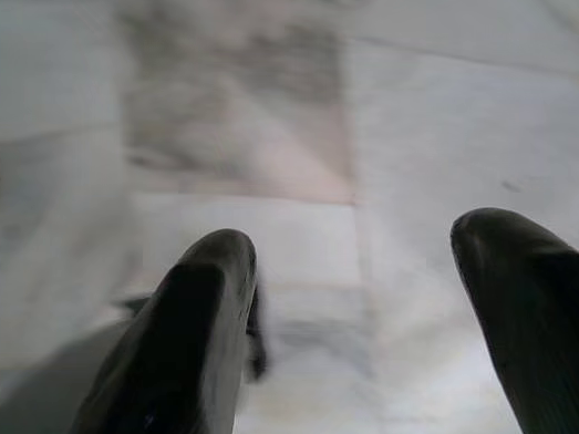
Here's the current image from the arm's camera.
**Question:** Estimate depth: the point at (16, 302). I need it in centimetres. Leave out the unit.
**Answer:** 78.6

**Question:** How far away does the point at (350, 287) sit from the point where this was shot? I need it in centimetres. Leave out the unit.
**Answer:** 63.3

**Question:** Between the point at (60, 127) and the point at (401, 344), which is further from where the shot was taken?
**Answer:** point at (60, 127)

